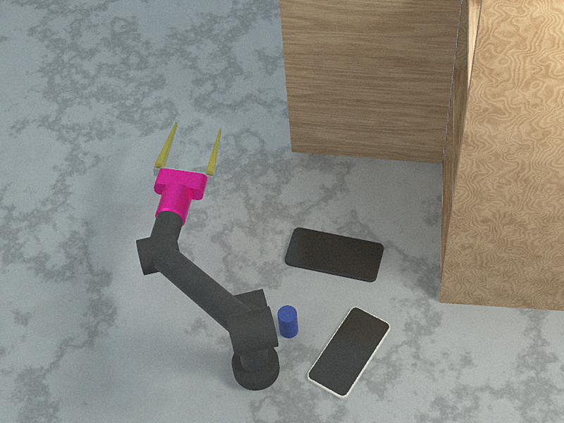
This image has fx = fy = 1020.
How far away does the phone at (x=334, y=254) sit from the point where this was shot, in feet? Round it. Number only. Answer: 6
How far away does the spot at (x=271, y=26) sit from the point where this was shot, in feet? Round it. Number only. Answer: 7
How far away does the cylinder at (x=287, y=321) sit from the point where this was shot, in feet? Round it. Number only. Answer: 5
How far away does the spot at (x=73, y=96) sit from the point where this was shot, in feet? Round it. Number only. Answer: 6
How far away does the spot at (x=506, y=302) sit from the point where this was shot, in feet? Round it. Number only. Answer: 5
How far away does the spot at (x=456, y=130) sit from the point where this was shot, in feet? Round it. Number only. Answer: 5
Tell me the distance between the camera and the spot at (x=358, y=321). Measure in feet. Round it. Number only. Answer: 5
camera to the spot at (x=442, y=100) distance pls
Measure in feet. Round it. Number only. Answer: 5
